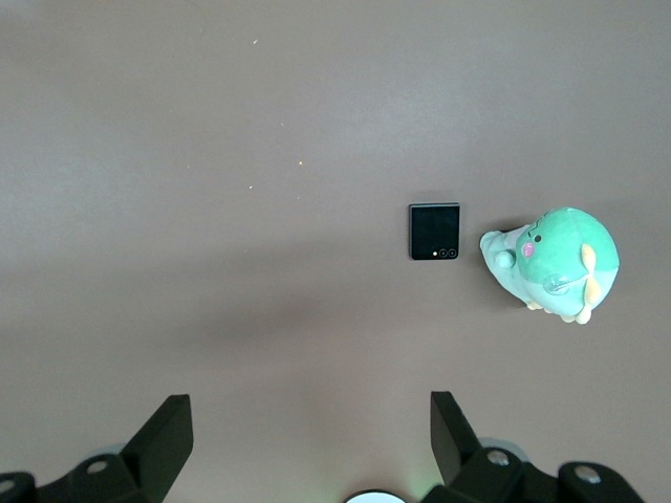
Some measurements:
Now find how far the phone located at (434, 232) is from the spot at (93, 350). (Unit: centimetres) Leave out the unit. 59
In three-dimensional space, how far apart are the spot at (429, 326) and the spot at (21, 33)? (Unit: centimetres) Leave out the unit. 74
How far is the spot at (204, 33) away from the spot at (649, 137)? (Unit: centimetres) Leave out the unit. 64
how far away is the spot at (82, 65) from the camera in this shot
(Unit: centimetres) Leave out the unit. 59
Judging from the image, how far is the spot at (588, 451) from the spot at (82, 65)? (Unit: centimetres) Leave out the unit. 99
Report the depth value at the phone located at (434, 232). (Unit: centimetres) Leave out the unit. 60
